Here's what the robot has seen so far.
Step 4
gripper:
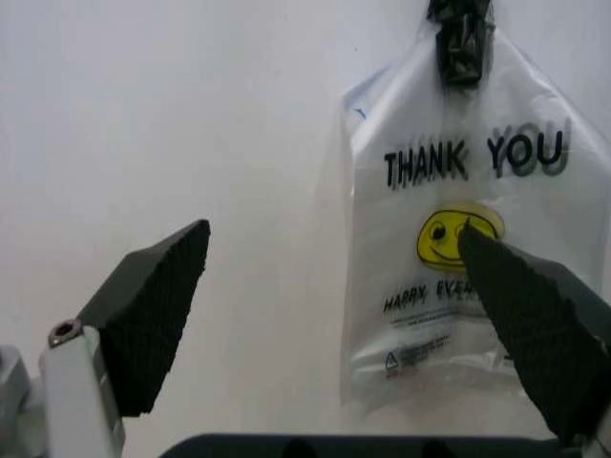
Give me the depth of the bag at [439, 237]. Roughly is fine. 428 mm
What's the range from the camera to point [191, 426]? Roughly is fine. 486 mm
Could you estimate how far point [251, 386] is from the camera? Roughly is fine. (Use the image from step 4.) 481 mm
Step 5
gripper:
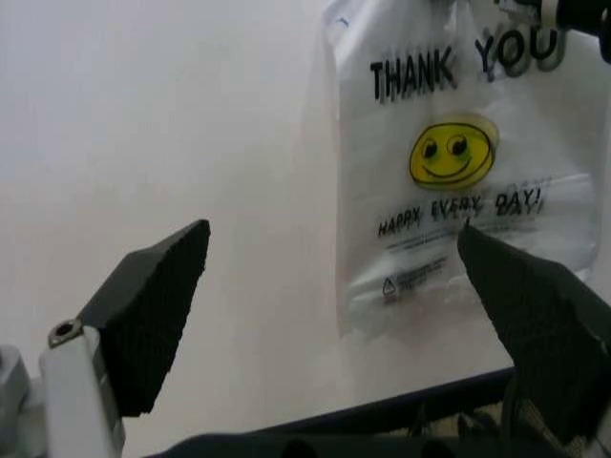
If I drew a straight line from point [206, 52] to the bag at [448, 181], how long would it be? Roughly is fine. 335 mm
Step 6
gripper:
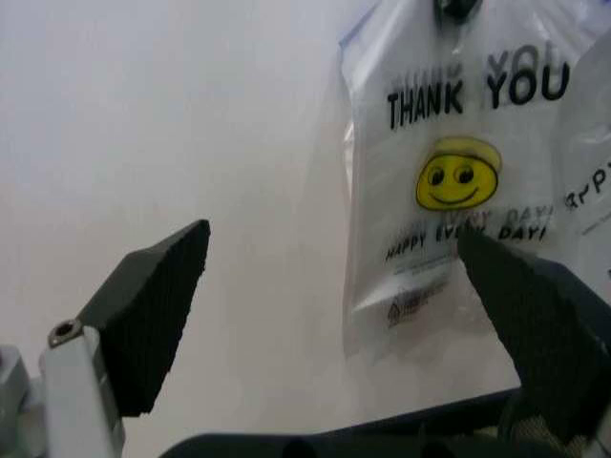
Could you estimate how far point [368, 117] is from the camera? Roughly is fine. 341 mm
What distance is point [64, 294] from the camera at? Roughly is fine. 435 mm
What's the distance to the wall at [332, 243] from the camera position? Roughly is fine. 456 mm
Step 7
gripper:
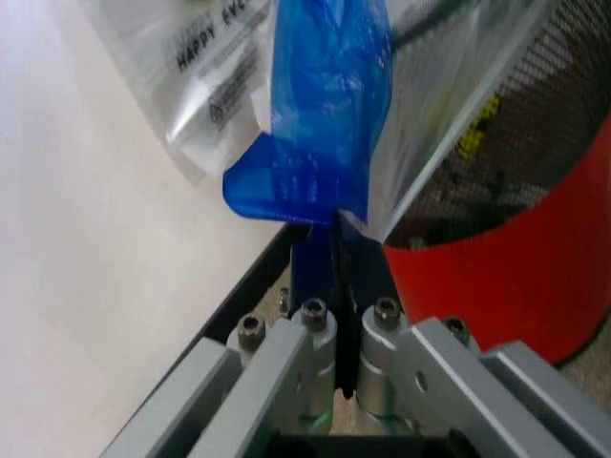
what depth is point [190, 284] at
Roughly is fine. 511 mm
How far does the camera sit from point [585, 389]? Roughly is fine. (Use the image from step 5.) 73 mm
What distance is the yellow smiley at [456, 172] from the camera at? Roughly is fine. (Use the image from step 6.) 415 mm
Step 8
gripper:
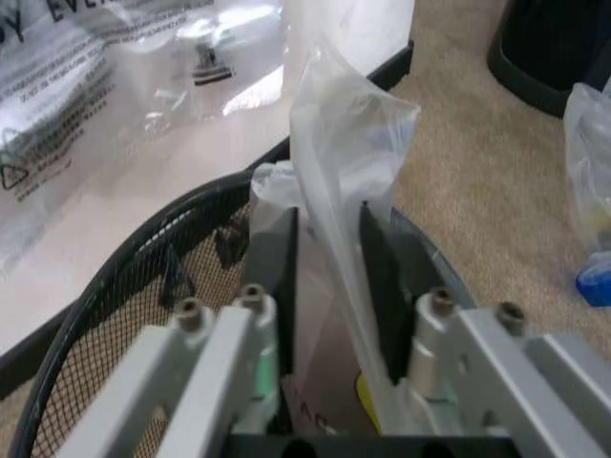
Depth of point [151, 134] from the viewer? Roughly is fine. 322 mm
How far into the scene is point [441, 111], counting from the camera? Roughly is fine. 614 mm
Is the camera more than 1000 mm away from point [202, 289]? no
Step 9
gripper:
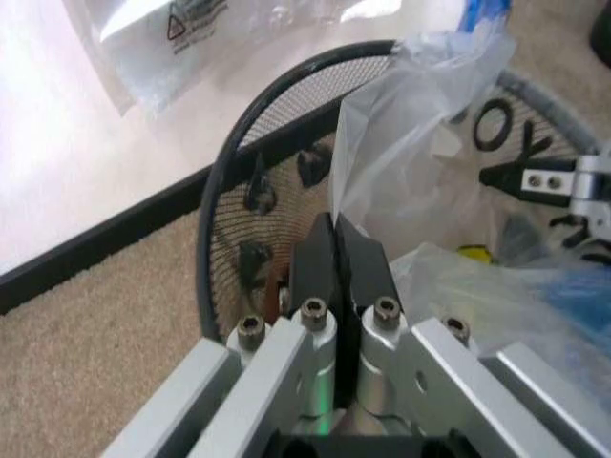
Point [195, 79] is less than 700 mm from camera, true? yes
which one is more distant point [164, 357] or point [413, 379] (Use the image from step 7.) point [164, 357]
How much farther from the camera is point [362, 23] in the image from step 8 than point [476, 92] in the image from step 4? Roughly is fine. 128 mm
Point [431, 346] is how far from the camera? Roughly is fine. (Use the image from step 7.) 69 mm
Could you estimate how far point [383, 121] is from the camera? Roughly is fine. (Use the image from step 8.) 154 mm
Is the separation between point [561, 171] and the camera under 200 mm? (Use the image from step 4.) no
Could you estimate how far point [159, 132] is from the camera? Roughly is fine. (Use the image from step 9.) 410 mm
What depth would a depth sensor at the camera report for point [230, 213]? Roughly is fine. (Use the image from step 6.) 431 mm
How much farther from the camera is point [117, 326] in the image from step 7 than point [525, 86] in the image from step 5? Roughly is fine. 102 mm
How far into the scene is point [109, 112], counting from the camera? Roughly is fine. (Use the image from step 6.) 387 mm
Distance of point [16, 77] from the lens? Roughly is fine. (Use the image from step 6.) 368 mm
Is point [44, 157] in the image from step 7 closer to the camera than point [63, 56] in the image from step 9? no
